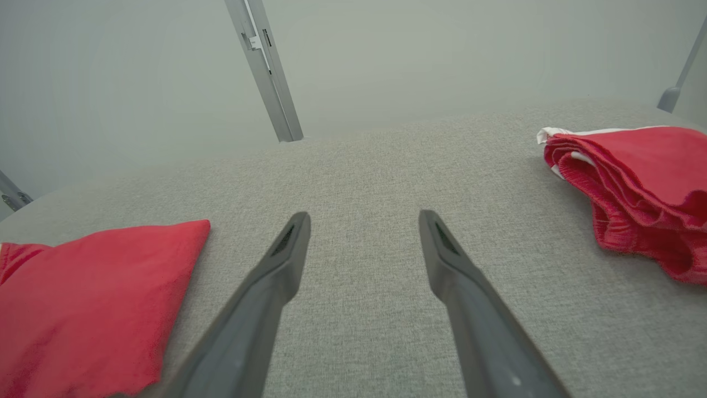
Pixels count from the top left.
Question: Estimate the distance from the camera to the point at <545, 64>. Give it in cm.
Answer: Approximately 62.5 cm.

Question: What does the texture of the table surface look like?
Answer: It has a fine, speckled grey texture like woven fabric.

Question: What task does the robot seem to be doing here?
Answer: Folding or sorting cloth items

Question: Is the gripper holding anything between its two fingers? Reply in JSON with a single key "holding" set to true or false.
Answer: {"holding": false}

Question: Using depth, how far is the garment at <92, 299> from the point at <397, 58>, in cm?
Answer: Approximately 65.6 cm.

Question: Is the gap between the camera and the point at <317, 92> smaller than 200 cm? Answer yes or no.
Answer: Yes.

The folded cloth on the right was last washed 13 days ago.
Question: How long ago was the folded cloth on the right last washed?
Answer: 13 days ago

Question: What depth would a depth sensor at the camera report for the garment at <92, 299>, in cm?
Answer: Approximately 18.2 cm.

